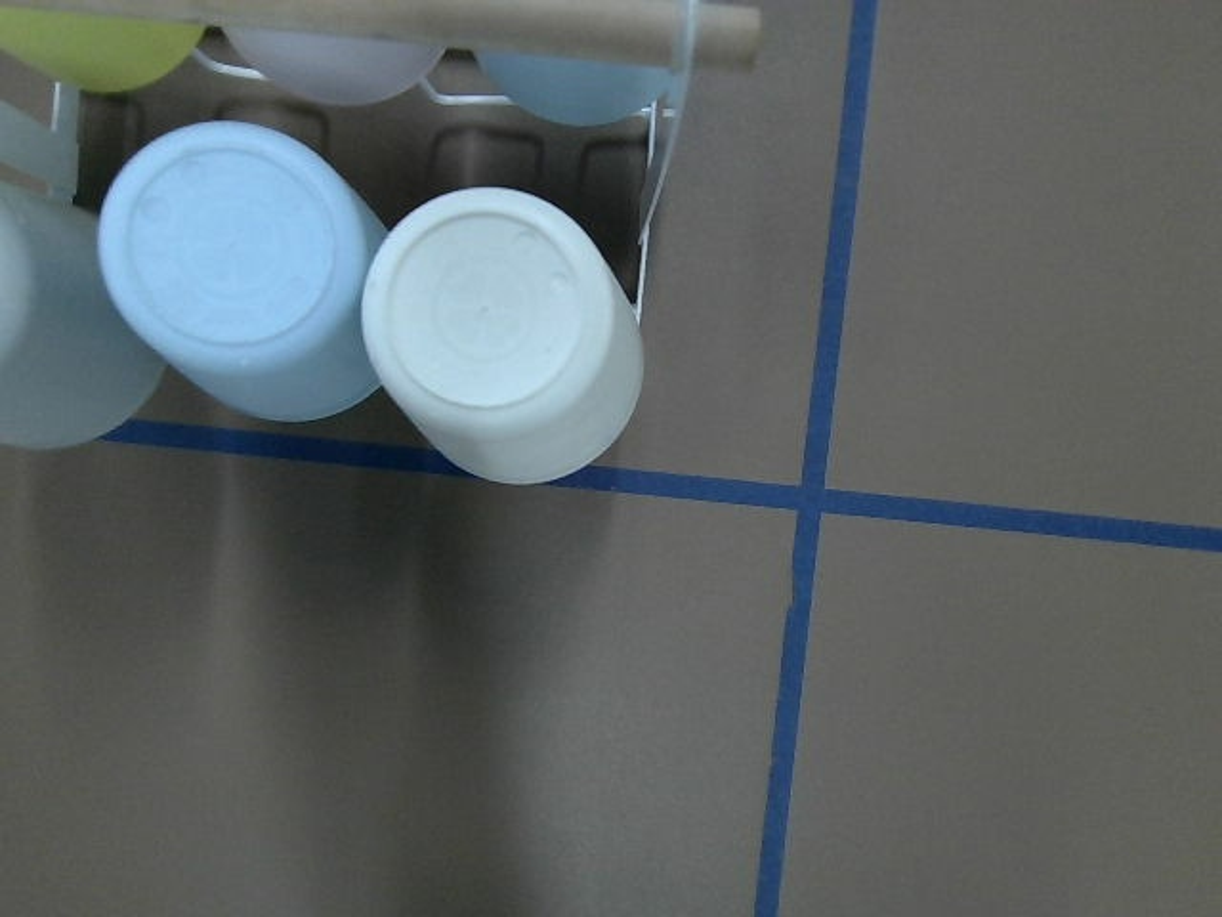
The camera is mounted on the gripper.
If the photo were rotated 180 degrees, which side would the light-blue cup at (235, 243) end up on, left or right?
Right
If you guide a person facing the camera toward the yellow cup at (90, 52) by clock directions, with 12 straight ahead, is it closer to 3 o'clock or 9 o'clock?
3 o'clock
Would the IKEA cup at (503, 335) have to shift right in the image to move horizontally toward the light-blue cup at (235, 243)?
No
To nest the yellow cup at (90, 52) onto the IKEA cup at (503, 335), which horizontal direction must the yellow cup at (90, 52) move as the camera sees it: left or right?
Right
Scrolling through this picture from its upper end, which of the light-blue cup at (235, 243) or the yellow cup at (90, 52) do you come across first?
The yellow cup
